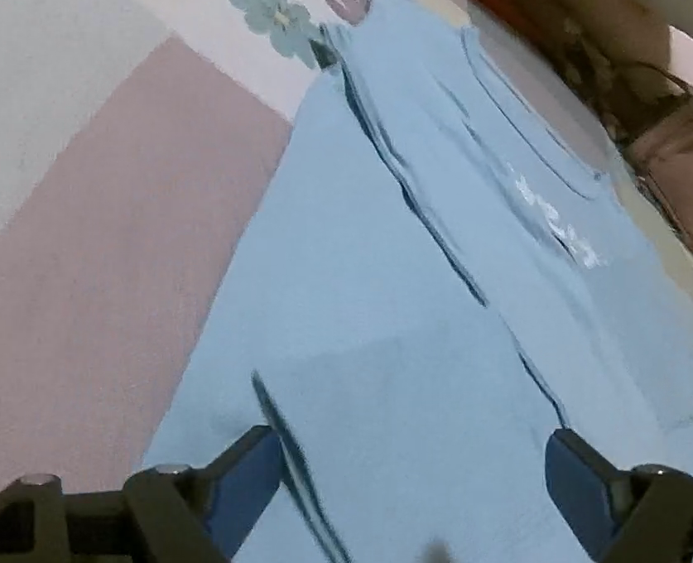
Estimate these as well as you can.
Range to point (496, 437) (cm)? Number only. 23.0
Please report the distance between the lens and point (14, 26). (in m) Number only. 0.175
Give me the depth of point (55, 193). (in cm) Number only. 15.9
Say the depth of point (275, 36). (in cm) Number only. 29.0
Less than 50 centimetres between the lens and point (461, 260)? yes
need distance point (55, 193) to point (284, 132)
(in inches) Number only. 4.4
